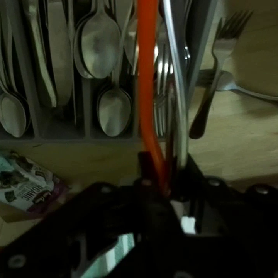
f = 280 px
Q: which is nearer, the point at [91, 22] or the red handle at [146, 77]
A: red handle at [146, 77]
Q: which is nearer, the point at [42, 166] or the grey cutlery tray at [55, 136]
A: grey cutlery tray at [55, 136]
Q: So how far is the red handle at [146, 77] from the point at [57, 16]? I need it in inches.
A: 6.5
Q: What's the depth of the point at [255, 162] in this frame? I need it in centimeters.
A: 50.7
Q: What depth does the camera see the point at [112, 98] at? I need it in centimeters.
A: 34.7
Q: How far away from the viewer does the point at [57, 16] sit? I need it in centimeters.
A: 26.5
